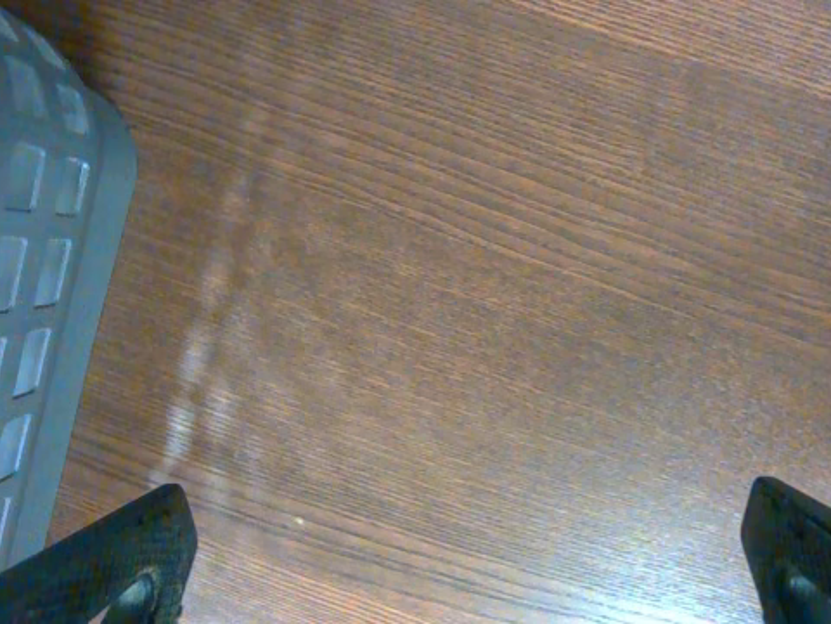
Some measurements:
Q1. For alignment with the grey perforated plastic basket near (26, 156), what lateral step should the arm take? (Unit: centimetres) No need to be exact.
A1. Looks like 15 centimeters to the left.

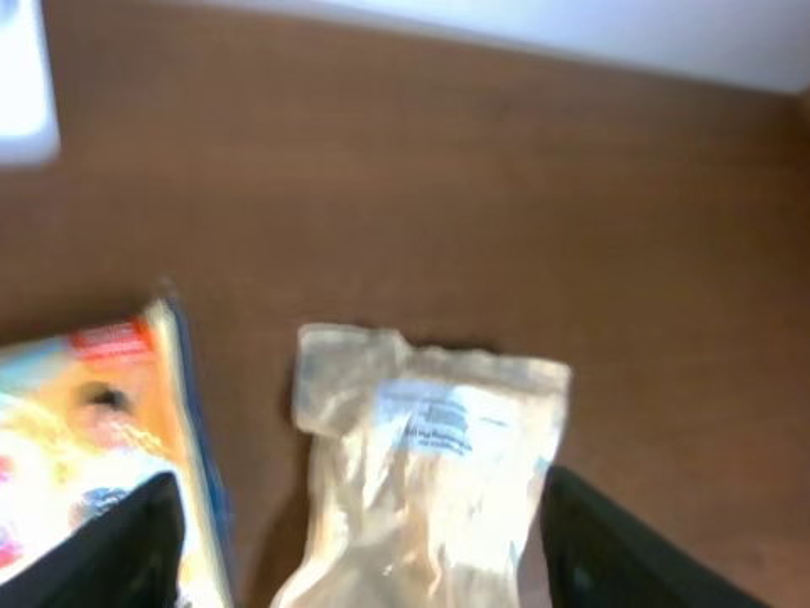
Q2. For alignment with the white printed label near (456, 421), what lateral step should the arm take? (Unit: centimetres) No need to be exact.
A2. Looks like 4 centimeters to the right.

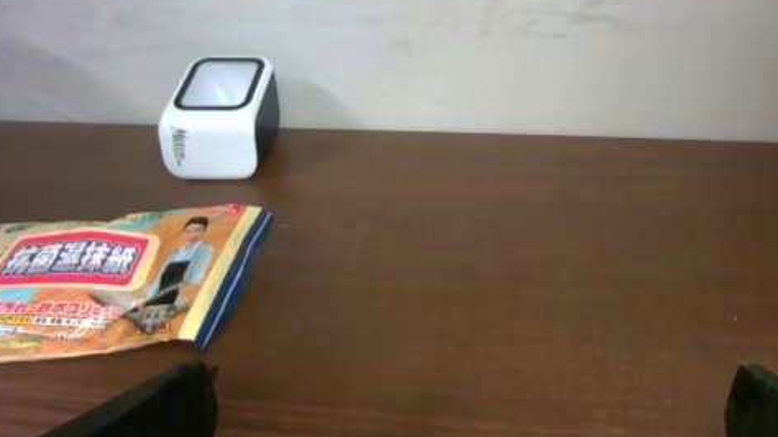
Q3. For alignment with the packet near (68, 288), what lateral step should the arm take? (Unit: centimetres) No need to be exact.
A3. Looks like 25 centimeters to the left.

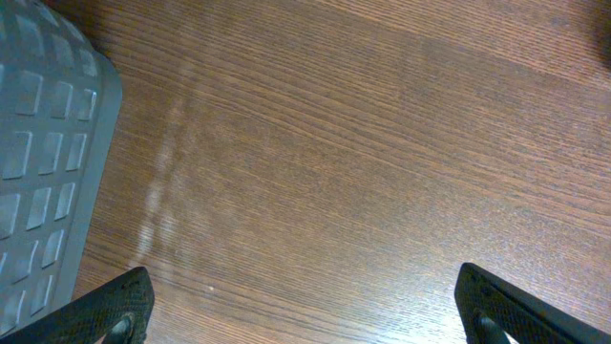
Q4. For alignment with the grey perforated plastic basket near (60, 82), what lateral step should the arm take? (Unit: centimetres) No need to be exact.
A4. Looks like 15 centimeters to the left.

